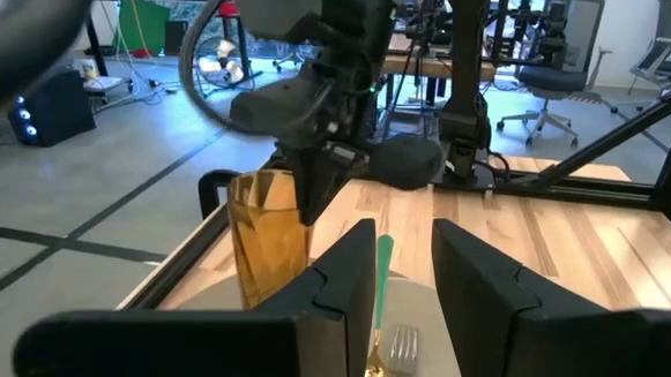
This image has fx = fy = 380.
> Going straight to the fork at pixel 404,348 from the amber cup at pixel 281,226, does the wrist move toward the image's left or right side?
Right
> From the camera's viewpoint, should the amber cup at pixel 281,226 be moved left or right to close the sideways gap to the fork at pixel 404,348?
Right
